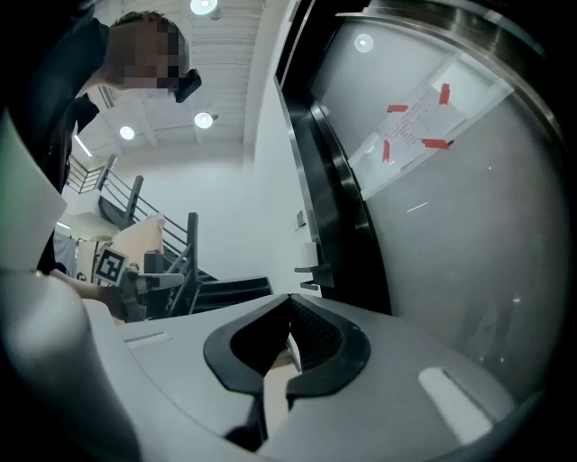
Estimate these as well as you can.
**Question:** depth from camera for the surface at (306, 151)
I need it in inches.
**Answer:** Roughly 28.7 inches from the viewpoint.

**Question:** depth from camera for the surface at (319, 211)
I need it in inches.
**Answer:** Roughly 24.2 inches from the viewpoint.

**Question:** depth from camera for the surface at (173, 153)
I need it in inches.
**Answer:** Roughly 145.8 inches from the viewpoint.

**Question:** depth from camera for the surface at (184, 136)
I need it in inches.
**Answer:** Roughly 153.0 inches from the viewpoint.

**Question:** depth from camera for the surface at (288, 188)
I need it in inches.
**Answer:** Roughly 42.4 inches from the viewpoint.

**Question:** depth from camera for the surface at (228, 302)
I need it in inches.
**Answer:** Roughly 76.1 inches from the viewpoint.

